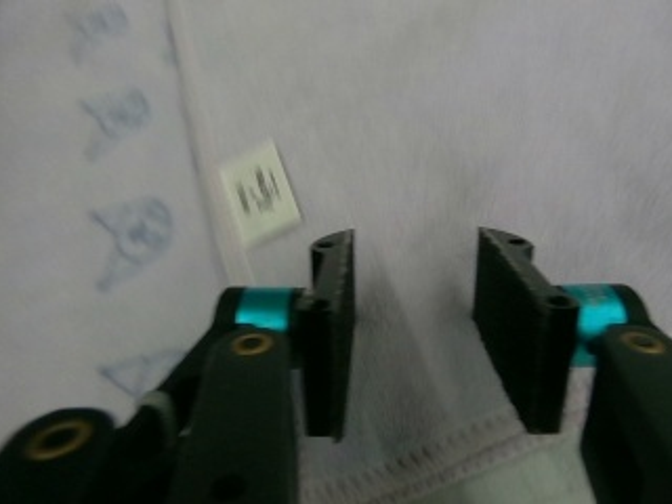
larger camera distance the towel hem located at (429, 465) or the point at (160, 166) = point at (160, 166)
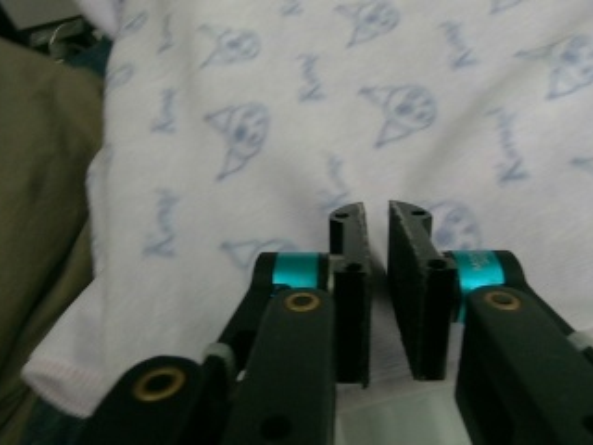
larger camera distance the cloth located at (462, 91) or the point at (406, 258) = cloth located at (462, 91)
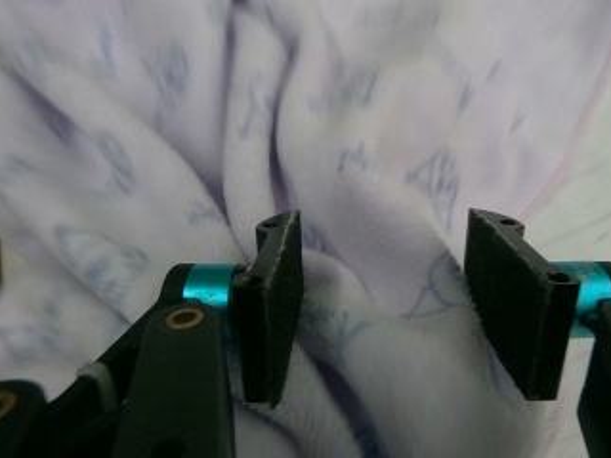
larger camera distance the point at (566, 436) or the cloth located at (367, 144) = cloth located at (367, 144)
